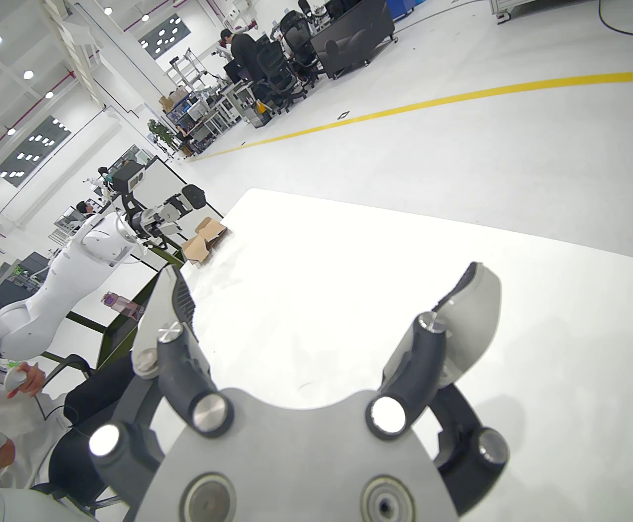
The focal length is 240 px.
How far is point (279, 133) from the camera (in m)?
3.32
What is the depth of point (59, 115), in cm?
455.2
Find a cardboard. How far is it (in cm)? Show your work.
Location: (196, 249)
Edge pixels: (188, 259), (217, 221)
Size in pixels = √((217 − 188)² + (259 − 221)²) = 48 px
True size ≈ 14.4 cm
Depth = focal length × true size / size in pixels = 240 × 14.4 / 48 = 72.0 cm
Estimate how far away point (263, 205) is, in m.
0.71
